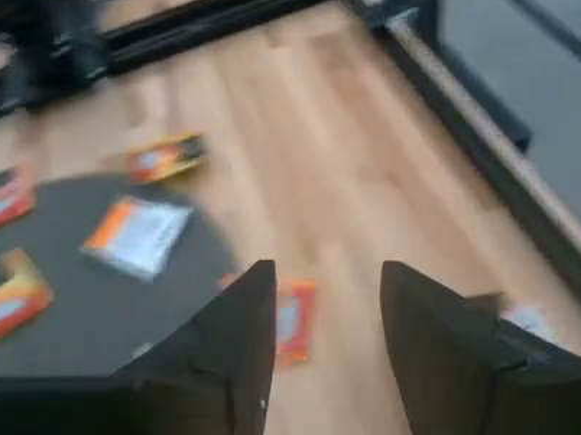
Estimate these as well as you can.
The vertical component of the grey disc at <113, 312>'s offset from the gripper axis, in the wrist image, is 6.5 inches down.
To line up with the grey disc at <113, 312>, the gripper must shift left.
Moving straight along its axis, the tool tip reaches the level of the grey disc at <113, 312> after 9.1 inches.
